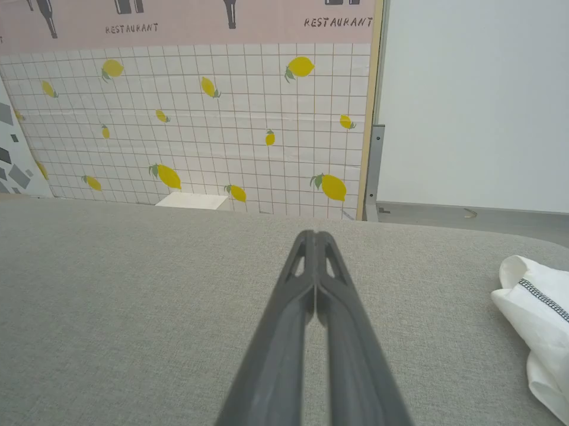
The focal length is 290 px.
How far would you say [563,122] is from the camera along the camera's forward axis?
82.4 cm

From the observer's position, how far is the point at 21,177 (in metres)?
1.242

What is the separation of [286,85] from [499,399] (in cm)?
81.1

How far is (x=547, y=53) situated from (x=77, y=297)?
1192 mm

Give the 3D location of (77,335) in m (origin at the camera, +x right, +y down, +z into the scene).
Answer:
(-0.183, 0.109, 0.266)

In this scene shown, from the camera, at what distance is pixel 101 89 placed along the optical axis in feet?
3.167

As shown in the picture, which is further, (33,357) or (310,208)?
(310,208)

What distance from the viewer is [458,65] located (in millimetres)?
828

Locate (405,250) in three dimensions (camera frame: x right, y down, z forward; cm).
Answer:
(15.6, 4.9, 36.5)

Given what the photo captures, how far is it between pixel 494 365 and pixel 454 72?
2.946 feet

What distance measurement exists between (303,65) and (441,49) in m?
0.419

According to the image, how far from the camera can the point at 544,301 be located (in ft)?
0.768

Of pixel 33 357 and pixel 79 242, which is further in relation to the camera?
pixel 79 242

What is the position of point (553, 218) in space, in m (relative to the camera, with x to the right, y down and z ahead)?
(0.999, 0.019, 0.996)

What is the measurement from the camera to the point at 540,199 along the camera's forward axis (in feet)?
3.110

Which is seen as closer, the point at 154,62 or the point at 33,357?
the point at 33,357

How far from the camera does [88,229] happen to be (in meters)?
0.441

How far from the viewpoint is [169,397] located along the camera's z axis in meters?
0.216

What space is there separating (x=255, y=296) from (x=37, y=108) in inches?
48.16

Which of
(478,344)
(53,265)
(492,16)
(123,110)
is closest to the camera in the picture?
(478,344)

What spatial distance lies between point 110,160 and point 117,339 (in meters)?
1.013

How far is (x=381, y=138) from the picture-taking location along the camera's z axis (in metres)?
0.966

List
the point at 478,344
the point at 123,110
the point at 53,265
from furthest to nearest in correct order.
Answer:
the point at 123,110 > the point at 53,265 > the point at 478,344
